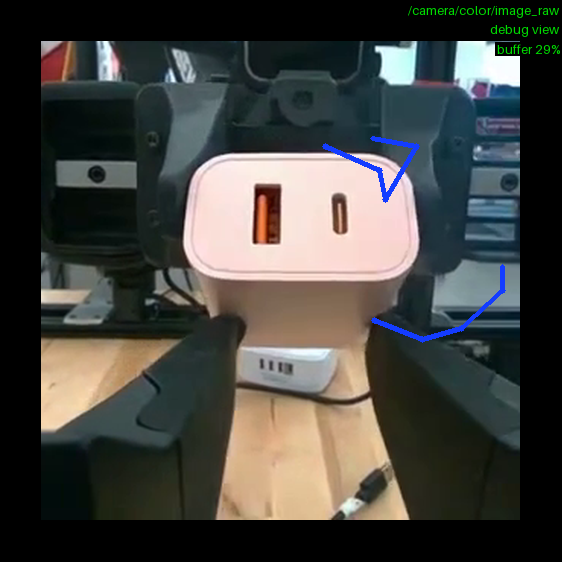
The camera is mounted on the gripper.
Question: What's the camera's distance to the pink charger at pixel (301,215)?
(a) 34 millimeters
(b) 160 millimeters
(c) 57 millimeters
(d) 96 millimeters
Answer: (d) 96 millimeters

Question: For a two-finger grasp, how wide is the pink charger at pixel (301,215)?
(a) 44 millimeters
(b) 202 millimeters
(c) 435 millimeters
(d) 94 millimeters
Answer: (a) 44 millimeters

